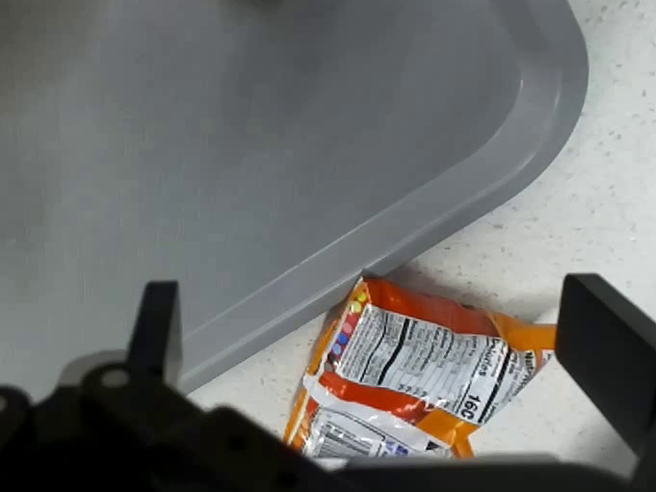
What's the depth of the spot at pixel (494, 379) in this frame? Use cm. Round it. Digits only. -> 34
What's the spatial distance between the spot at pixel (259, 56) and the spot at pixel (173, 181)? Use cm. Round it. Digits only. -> 7
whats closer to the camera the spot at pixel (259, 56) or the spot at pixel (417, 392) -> spot at pixel (259, 56)
